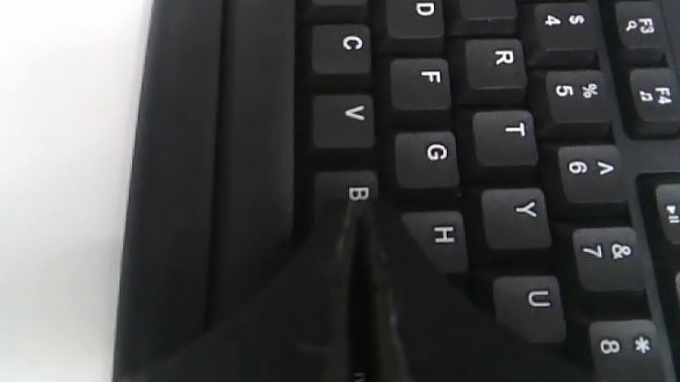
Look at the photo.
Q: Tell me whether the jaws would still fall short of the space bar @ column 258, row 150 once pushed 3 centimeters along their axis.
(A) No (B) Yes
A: A
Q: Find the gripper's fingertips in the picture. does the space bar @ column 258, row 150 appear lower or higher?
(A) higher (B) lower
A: A
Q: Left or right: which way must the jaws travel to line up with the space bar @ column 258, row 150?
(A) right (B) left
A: B
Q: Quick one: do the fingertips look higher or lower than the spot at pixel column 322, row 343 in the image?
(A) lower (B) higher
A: B
